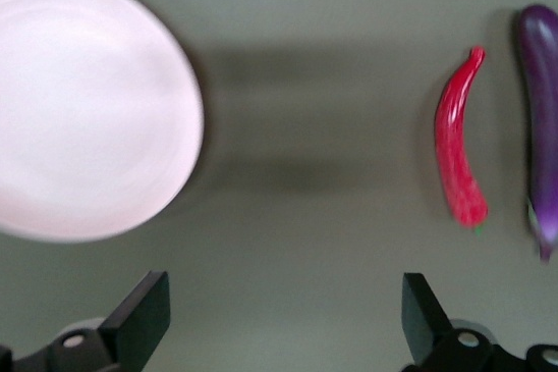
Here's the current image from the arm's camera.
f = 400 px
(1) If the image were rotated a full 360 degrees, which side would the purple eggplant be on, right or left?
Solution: Right
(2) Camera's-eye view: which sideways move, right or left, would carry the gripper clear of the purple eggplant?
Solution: Left
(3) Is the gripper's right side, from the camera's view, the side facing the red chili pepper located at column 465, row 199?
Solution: Yes
